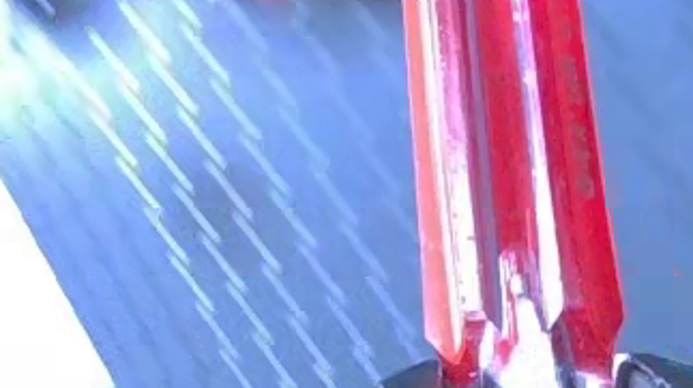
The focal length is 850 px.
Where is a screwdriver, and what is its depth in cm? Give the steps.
Position in the image: (518, 247)
Edges: (428, 334), (620, 319)
Size in pixels = √((620 − 428)² + (334 − 319)²) = 193 px
Actual size ≈ 2.4 cm
Depth = focal length × actual size / size in pixels = 850 × 2.4 / 193 = 10.6 cm
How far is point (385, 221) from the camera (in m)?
0.293
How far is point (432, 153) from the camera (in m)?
0.110
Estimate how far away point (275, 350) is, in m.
0.344
